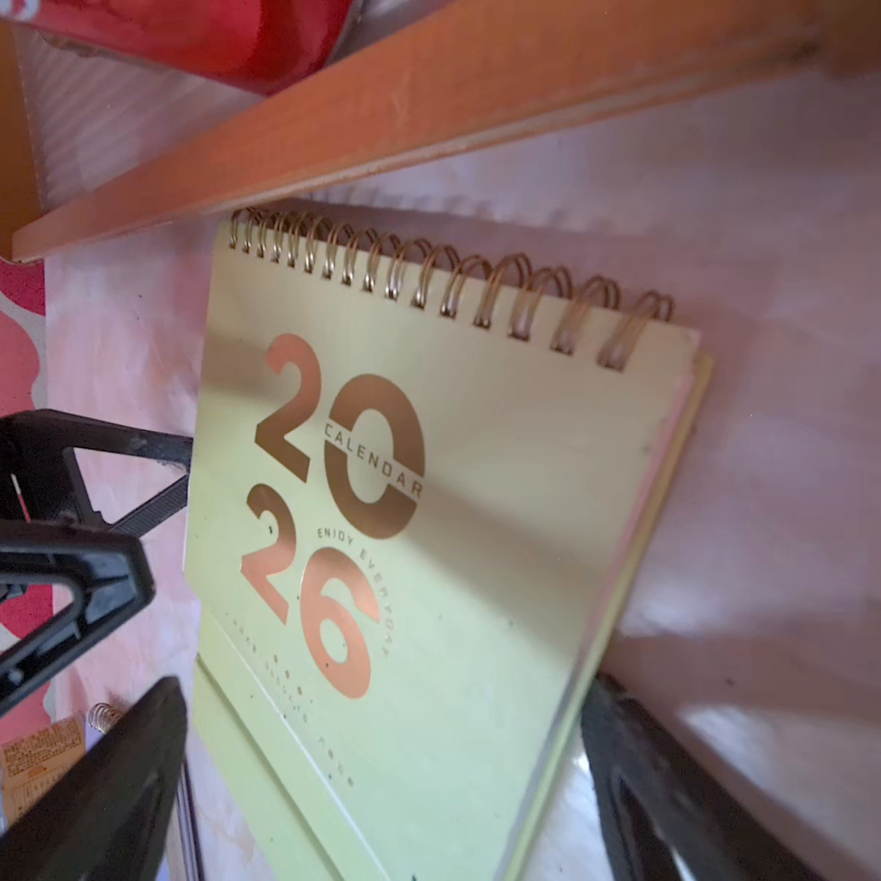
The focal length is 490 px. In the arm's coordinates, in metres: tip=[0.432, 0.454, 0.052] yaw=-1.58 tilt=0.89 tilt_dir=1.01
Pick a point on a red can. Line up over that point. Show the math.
Red can: pixel (254, 44)
Going straight down, the gripper lands at: (454, 666)
Offset right in the picture ≈ -0.043 m
Offset up in the picture ≈ 0.136 m
Picture right, in the arm's axes = (cos(yaw), sin(yaw)) = (cos(-1.58), sin(-1.58)) = (-0.009, -1.000)
Picture up, in the arm's axes = (-sin(yaw), cos(yaw)) = (1.000, -0.009)
Move = offset right * picture right + offset up * picture up = -0.043 * (-0.009, -1.000) + 0.136 * (1.000, -0.009) = (0.136, 0.042) m
Goal = tip + move = (0.432, 0.454) + (0.136, 0.042) = (0.568, 0.496) m
Distance to move = sqrt(0.136^2 + 0.042^2) = 0.142 m
Lined up to begin with (within 0.02 m)? 0.142 >= 0.02, so no
